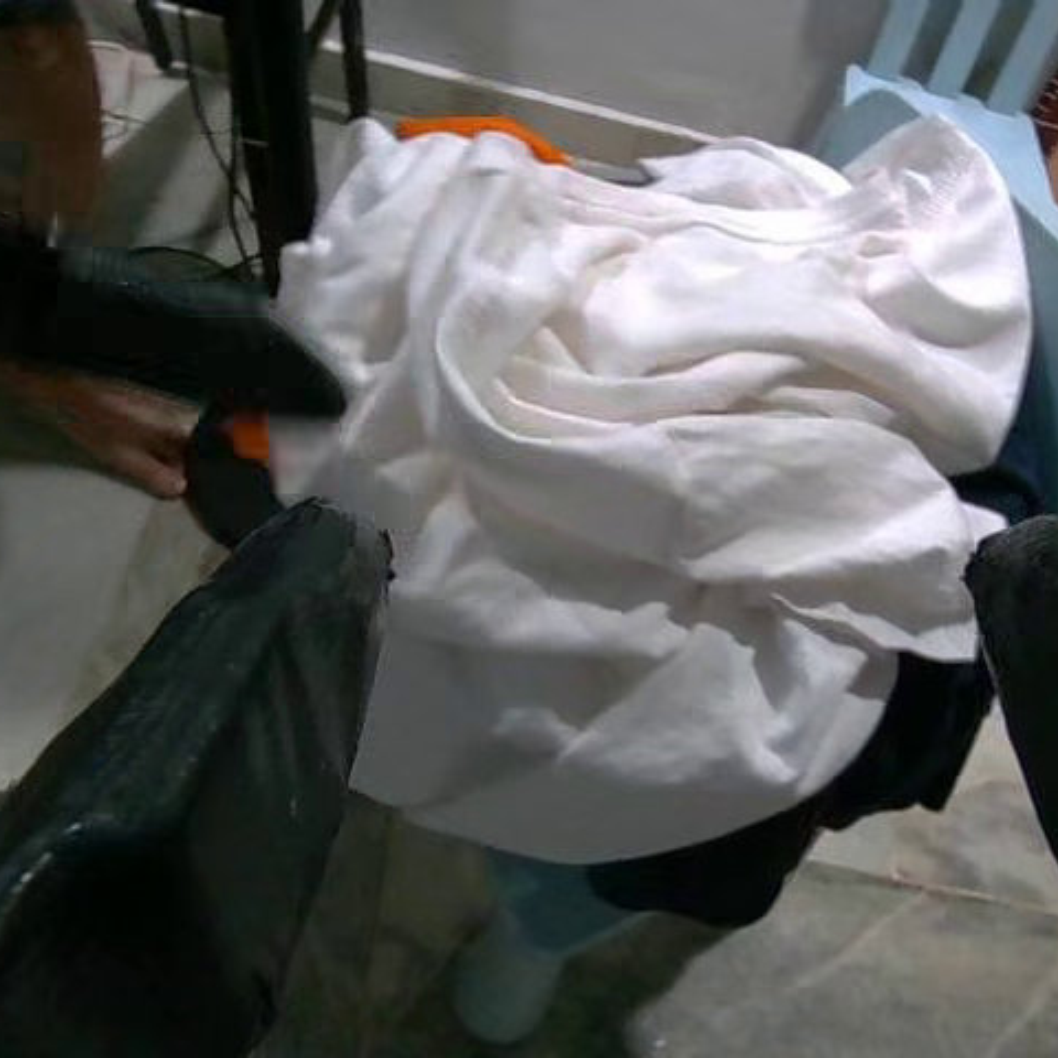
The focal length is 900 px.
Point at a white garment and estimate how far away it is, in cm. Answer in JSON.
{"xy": [657, 424], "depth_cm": 26.7}
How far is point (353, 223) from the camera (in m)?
0.324
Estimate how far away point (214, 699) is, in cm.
6.3
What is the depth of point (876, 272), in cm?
38.1
